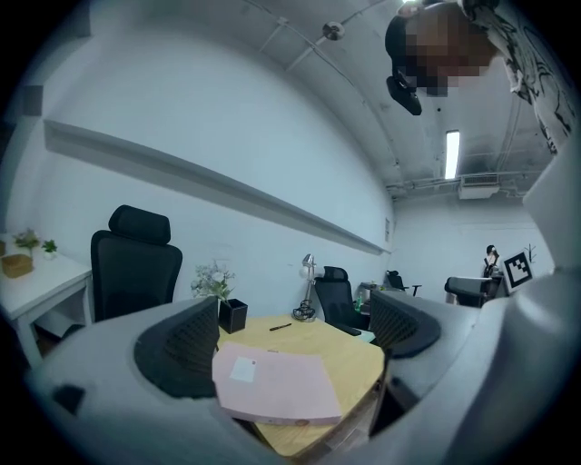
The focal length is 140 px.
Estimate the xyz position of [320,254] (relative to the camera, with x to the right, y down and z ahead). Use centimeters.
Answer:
(31.3, 28.1, 153.1)

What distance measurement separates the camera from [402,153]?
2056 millimetres

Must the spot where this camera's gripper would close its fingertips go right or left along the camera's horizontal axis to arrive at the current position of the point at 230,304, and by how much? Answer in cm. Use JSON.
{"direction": "left", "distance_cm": 28.7}

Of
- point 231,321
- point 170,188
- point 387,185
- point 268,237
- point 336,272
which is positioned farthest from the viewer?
point 387,185

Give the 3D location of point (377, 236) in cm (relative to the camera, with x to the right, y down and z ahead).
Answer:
(157.1, 12.2, 234.8)

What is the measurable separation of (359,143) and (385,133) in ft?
1.56

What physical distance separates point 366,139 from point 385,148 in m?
0.41

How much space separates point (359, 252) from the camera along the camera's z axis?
215.5cm

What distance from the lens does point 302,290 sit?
1.35 m

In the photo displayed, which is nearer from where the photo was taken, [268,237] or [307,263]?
[307,263]

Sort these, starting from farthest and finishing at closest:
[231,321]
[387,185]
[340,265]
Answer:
[387,185], [340,265], [231,321]

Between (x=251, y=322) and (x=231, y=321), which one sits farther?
(x=251, y=322)

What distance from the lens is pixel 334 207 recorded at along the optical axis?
144.9 centimetres

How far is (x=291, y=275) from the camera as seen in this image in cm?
126.2

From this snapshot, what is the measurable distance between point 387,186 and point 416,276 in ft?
7.56

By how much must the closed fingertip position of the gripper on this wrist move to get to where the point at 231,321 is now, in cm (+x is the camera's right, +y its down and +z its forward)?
(-25.6, 30.9, 35.1)

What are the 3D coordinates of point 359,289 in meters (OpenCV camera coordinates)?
(1.199, 1.069, 2.228)

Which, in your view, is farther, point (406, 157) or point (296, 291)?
point (406, 157)

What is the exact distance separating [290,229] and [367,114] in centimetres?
192.2

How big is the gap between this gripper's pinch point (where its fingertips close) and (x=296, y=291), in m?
1.31

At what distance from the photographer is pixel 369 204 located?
2.11 metres

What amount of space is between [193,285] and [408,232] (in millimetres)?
4195

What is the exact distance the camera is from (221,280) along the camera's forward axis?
456 mm

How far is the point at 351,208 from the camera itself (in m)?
1.71

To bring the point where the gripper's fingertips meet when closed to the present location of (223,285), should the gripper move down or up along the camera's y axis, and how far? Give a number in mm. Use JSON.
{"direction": "down", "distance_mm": 168}

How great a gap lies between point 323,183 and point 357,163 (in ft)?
3.41

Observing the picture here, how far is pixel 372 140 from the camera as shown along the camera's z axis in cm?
185.3
